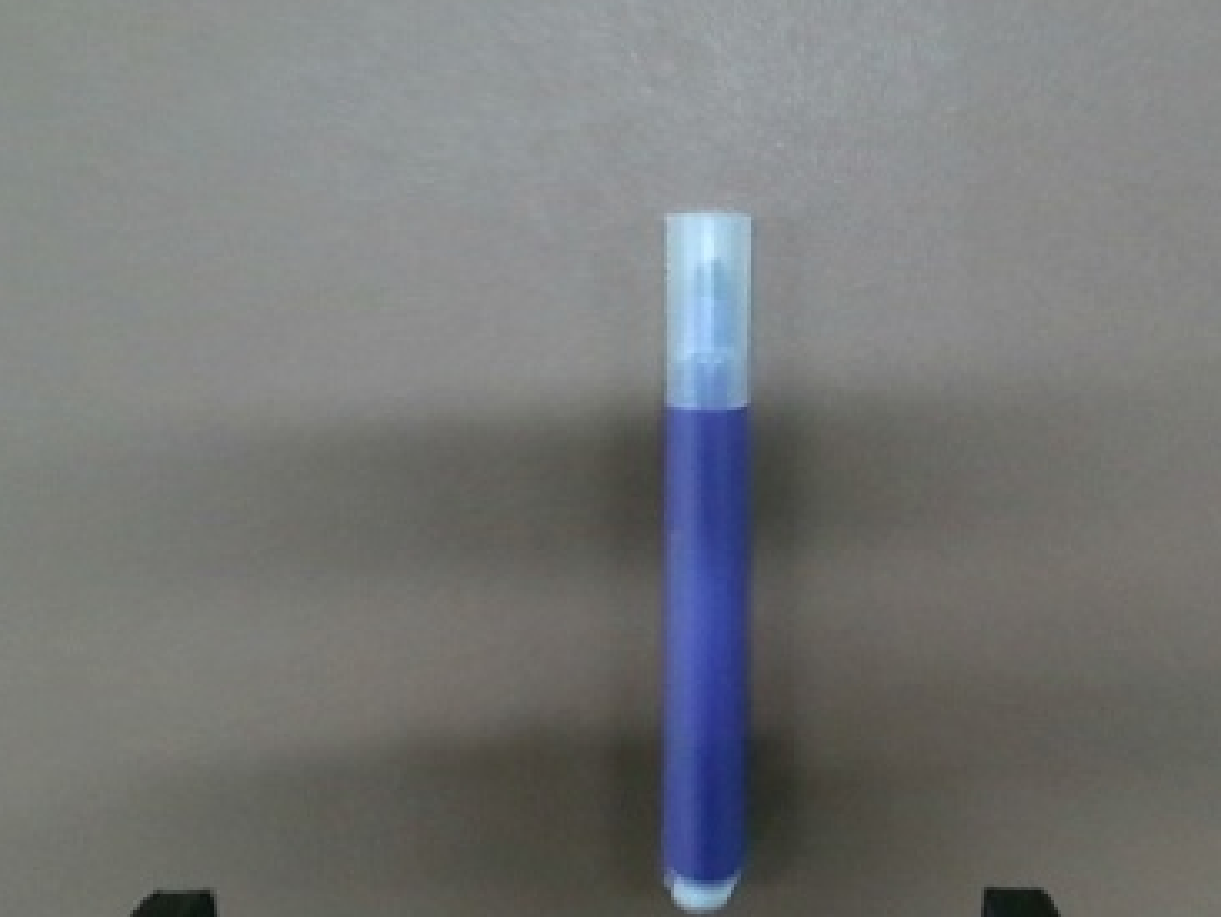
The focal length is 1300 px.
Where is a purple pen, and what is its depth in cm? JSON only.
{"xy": [708, 608], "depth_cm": 24.2}
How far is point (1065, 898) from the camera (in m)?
0.256
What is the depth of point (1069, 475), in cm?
24.4
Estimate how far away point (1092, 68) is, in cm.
23.3
